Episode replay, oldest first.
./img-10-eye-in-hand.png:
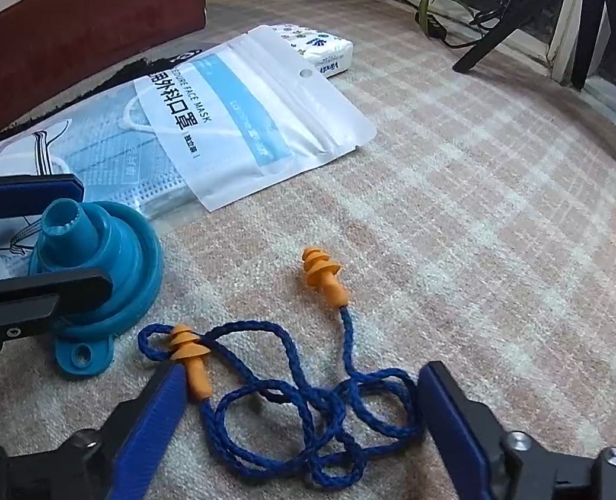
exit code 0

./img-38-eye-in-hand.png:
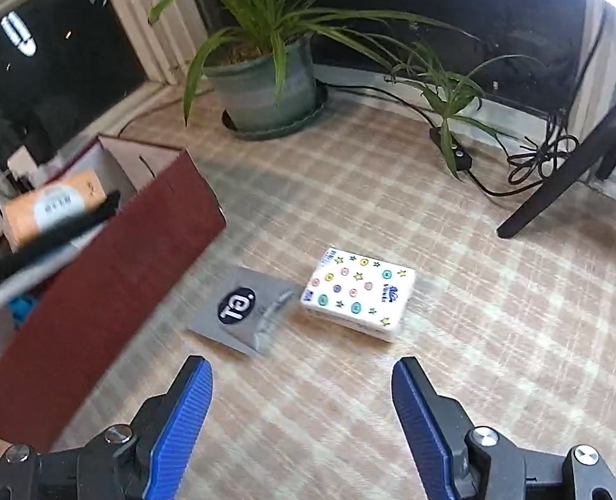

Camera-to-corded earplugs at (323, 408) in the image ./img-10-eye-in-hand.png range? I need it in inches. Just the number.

4.3

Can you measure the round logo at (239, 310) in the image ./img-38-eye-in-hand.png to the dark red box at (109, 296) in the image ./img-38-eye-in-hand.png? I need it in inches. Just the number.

4.4

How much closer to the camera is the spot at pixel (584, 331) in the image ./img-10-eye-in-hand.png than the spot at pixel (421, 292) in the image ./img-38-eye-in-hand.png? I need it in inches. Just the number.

6.0

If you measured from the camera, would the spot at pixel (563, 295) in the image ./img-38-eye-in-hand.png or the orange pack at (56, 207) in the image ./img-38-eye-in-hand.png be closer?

spot at pixel (563, 295) in the image ./img-38-eye-in-hand.png

